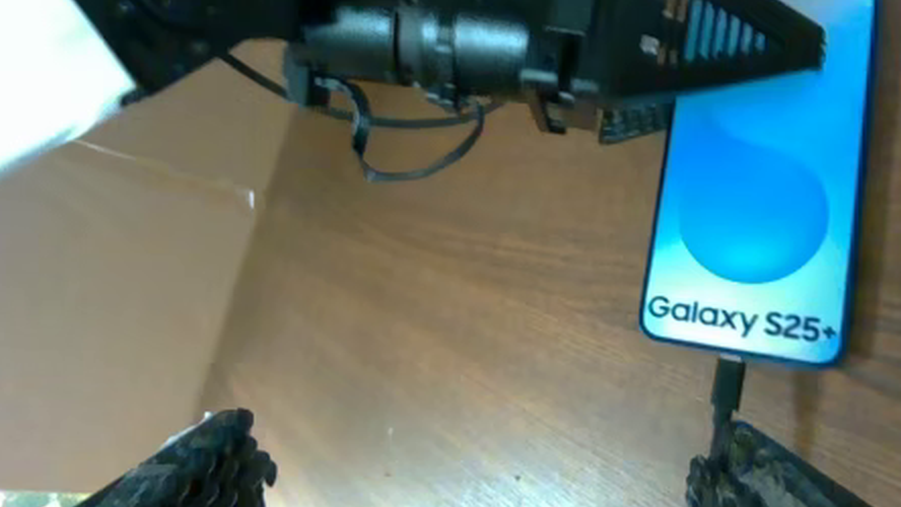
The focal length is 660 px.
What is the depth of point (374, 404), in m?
0.490
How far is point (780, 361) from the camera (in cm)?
24.8
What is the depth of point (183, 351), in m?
0.814
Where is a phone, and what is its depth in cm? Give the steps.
Pixel: (747, 291)
Edges: (667, 147), (860, 174)
Size in the image = sqrt((860 - 667)^2 + (174 - 147)^2) = 195 px
Physical size ≈ 8.1 cm
Depth = focal length * physical size / size in the image = 660 * 8.1 / 195 = 27.4 cm
